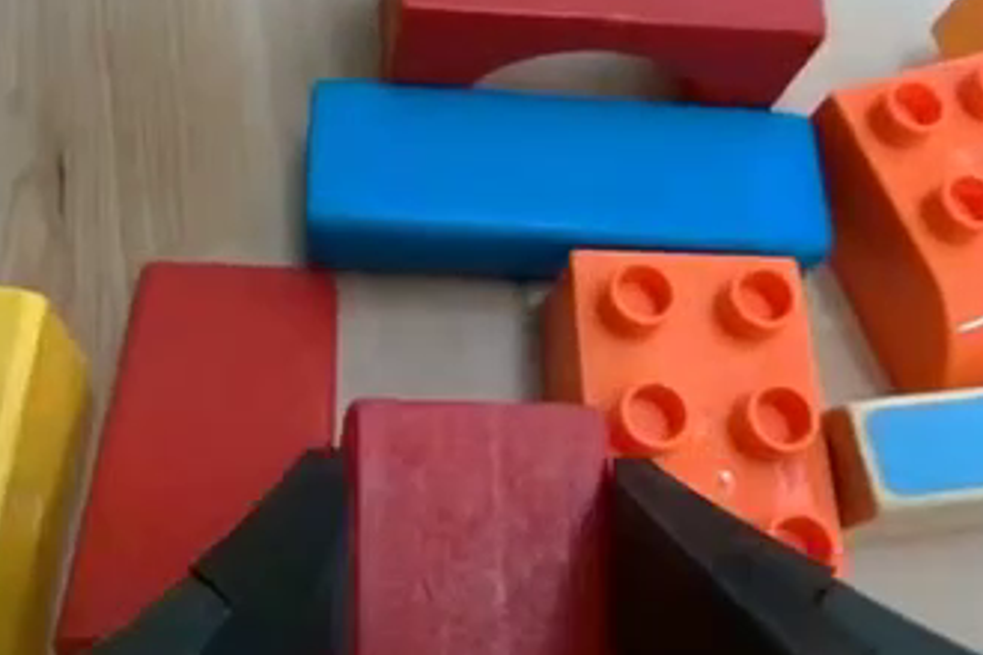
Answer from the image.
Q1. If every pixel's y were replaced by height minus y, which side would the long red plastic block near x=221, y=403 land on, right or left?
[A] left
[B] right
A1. A

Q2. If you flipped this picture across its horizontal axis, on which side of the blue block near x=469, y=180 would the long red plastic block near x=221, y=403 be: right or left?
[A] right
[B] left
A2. B

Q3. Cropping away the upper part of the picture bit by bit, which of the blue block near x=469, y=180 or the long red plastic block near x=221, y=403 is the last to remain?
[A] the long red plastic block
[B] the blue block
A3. A

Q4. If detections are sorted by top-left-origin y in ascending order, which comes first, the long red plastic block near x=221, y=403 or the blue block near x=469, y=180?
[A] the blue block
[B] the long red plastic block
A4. A

